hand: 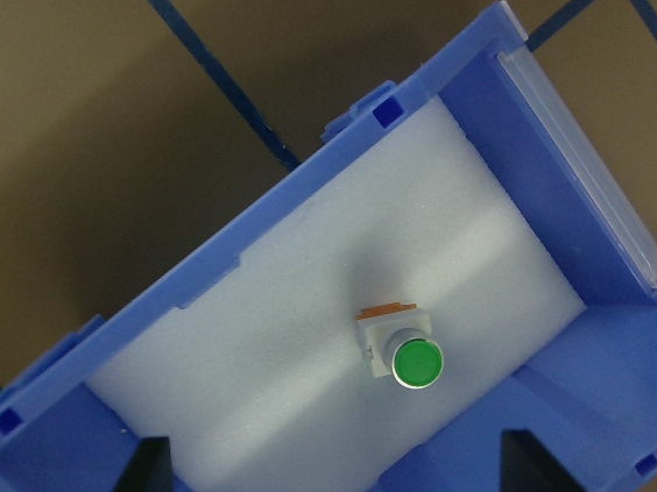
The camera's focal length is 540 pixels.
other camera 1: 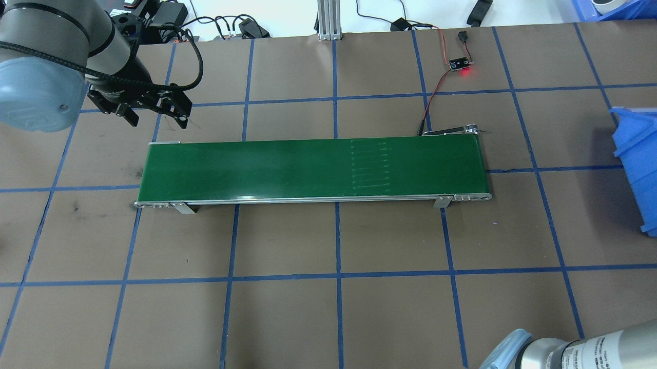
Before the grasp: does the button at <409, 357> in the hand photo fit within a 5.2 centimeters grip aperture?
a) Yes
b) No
a)
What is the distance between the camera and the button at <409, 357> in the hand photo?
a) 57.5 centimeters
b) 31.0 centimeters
b)
